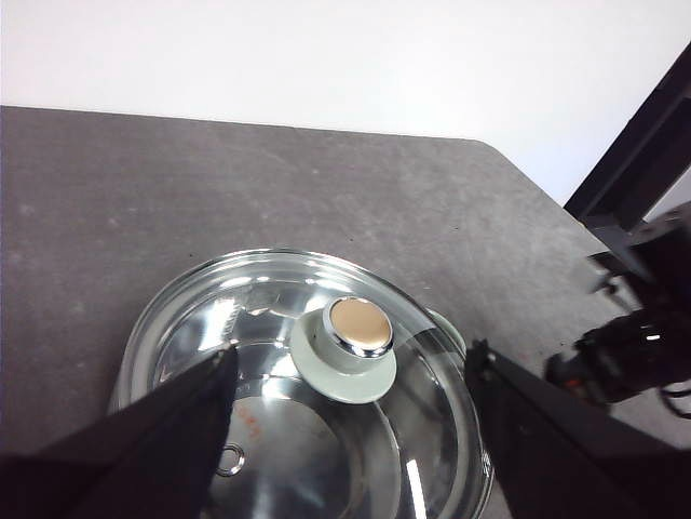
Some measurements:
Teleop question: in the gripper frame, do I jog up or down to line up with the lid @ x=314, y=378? down
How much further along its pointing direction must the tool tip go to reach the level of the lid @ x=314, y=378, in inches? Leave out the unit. 4.7
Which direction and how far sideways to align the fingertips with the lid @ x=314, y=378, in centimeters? left by 2.2
